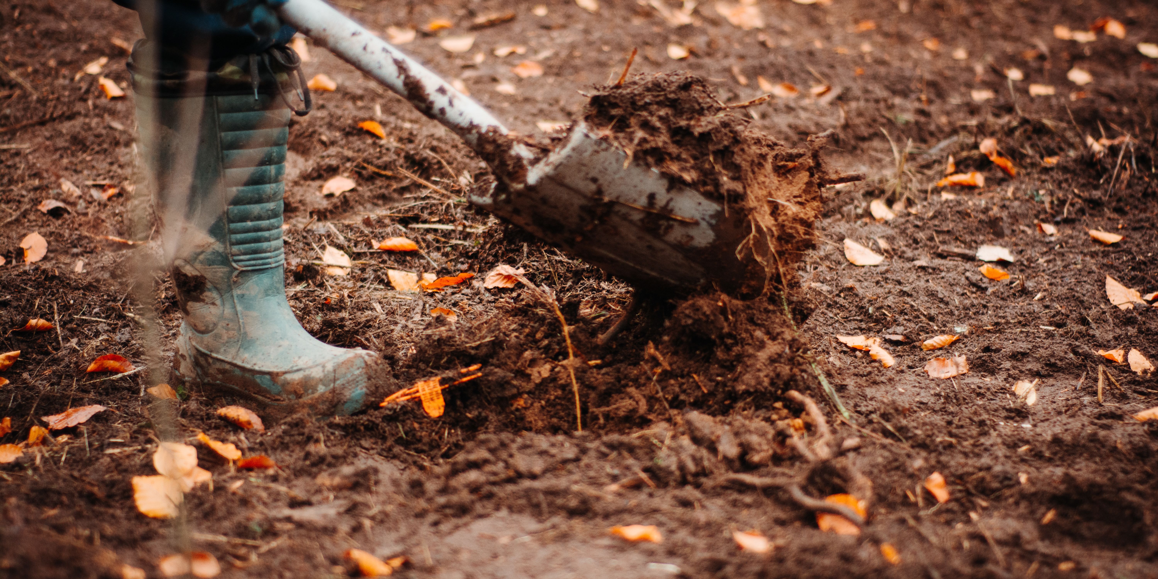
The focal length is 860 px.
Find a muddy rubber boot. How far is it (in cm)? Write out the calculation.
Position in the image: (236, 251)
Opposite edges: (183, 80), (289, 411)
Size in pixels = sqrt((289 - 183)^2 + (411 - 80)^2) = 348 px
True size: about 37.0 cm
Distance = focal length * true size / size in pixels = 860 * 37.0 / 348 = 91.4 cm
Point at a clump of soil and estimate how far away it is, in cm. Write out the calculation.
Position in the image: (720, 164)
Opposite edges: (607, 86), (811, 241)
Size in pixels = sqrt((811 - 607)^2 + (241 - 86)^2) = 256 px
True size: about 25.5 cm
Distance = focal length * true size / size in pixels = 860 * 25.5 / 256 = 85.7 cm
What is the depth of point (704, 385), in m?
0.917
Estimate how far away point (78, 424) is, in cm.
90.7
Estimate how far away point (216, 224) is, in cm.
90.4
